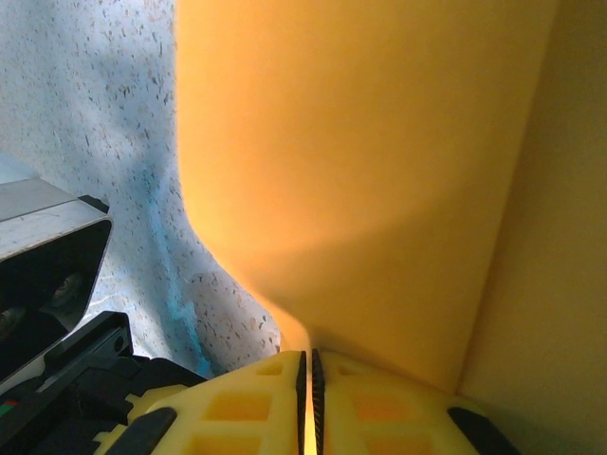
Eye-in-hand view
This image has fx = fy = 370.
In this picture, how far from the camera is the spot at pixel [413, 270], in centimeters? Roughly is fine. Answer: That's 7 cm.
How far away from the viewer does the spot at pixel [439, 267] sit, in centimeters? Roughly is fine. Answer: Its depth is about 6 cm.
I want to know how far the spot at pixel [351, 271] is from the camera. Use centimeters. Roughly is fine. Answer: I'd estimate 8 cm.
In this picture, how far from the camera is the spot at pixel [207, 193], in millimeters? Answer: Depth: 108 mm.
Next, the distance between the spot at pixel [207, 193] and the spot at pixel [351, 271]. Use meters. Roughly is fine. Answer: They're about 0.05 m apart.
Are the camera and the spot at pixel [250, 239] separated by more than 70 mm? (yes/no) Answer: Yes
